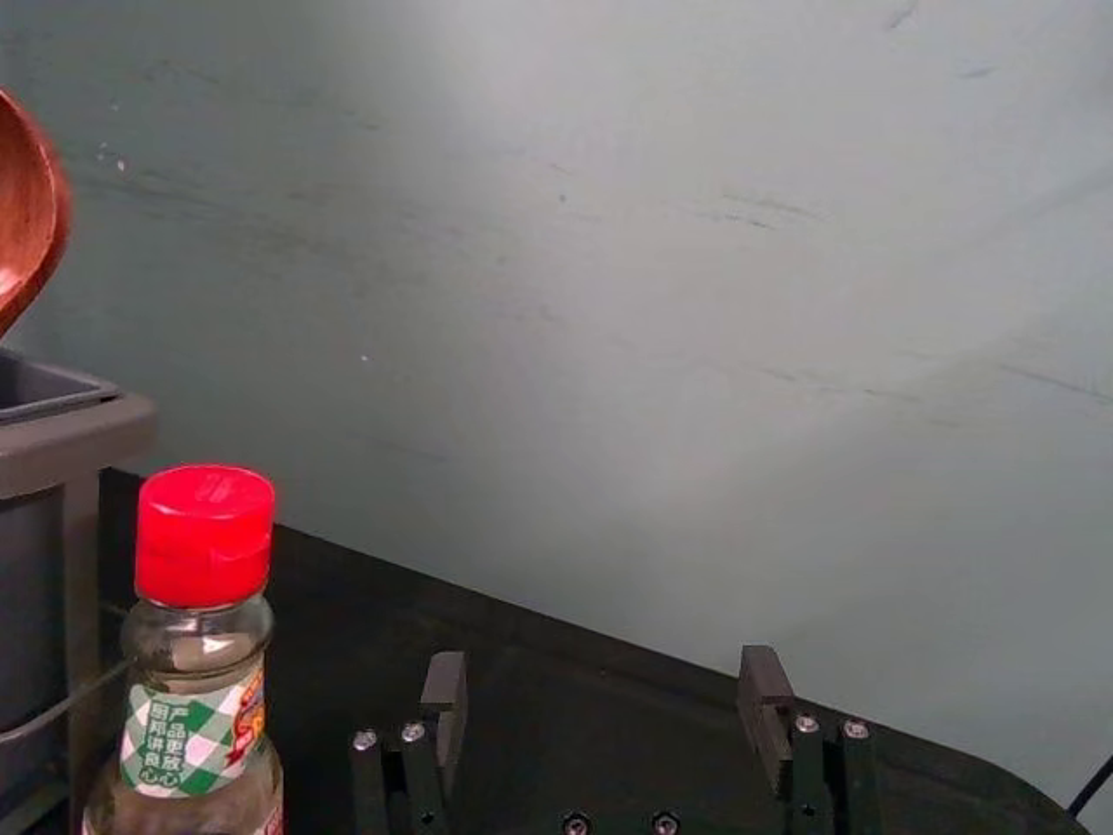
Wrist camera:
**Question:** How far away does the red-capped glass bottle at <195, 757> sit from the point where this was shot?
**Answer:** Around 6.5in.

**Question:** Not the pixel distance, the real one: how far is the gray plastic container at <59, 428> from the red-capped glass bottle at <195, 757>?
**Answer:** Around 3.4in.

